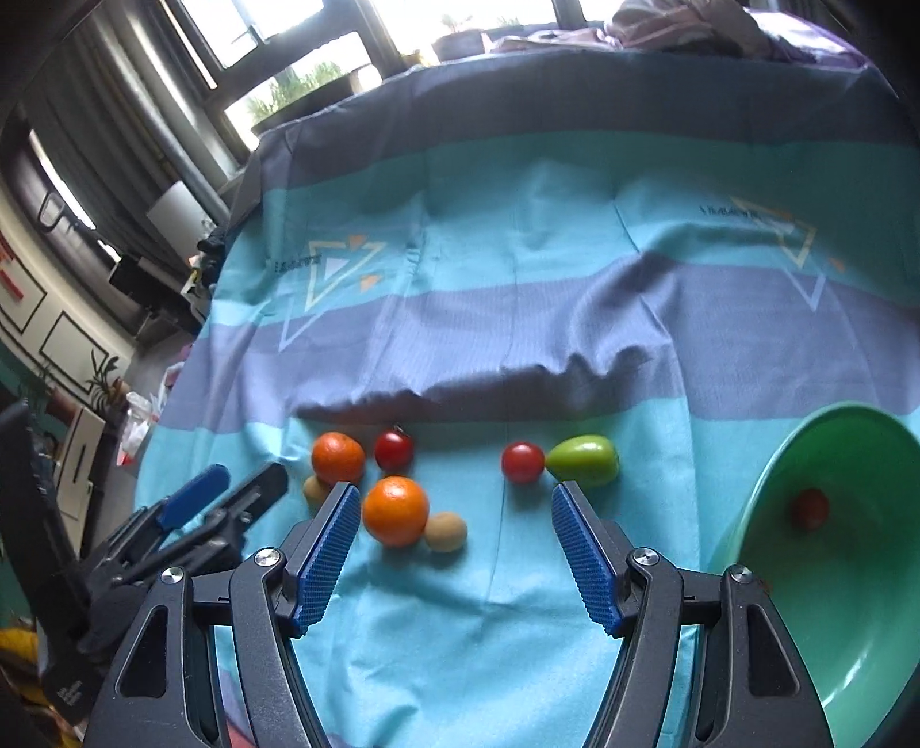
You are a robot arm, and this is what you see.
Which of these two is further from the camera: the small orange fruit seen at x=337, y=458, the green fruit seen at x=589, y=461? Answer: The small orange fruit, I'd say.
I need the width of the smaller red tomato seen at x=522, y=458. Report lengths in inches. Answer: Looks like 1.1 inches.
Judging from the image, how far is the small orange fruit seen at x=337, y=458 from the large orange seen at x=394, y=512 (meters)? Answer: It's about 0.069 meters.
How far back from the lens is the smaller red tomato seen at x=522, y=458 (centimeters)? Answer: About 21.5 centimeters from the camera.
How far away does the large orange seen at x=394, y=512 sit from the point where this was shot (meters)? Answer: 0.202 meters or so.
